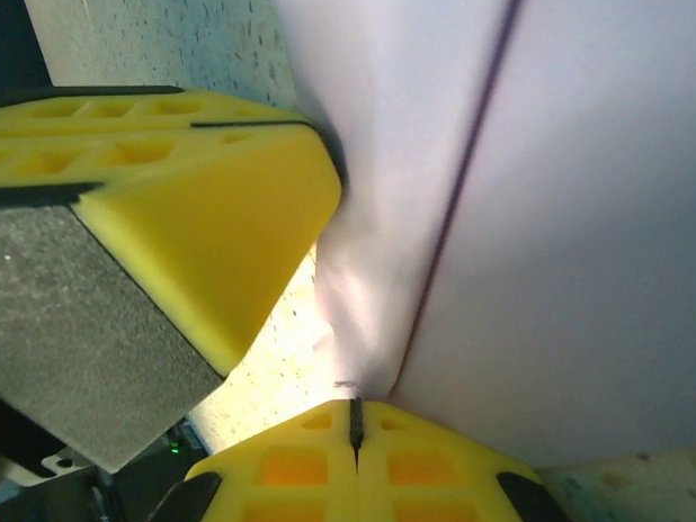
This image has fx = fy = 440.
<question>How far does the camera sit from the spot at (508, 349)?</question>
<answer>Its depth is about 6.2 cm.</answer>
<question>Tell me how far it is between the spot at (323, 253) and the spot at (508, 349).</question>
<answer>Roughly 4.7 cm.</answer>
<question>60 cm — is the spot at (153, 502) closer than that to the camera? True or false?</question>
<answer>True</answer>
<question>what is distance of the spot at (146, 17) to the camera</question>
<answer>Estimated at 15.1 cm.</answer>
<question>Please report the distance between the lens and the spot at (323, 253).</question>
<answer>Looks like 9.8 cm.</answer>
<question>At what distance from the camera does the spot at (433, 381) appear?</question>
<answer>Looks like 8.0 cm.</answer>
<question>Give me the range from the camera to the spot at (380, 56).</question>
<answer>It's 6.6 cm away.</answer>
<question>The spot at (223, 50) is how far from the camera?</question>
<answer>The spot at (223, 50) sits about 10.9 cm away.</answer>
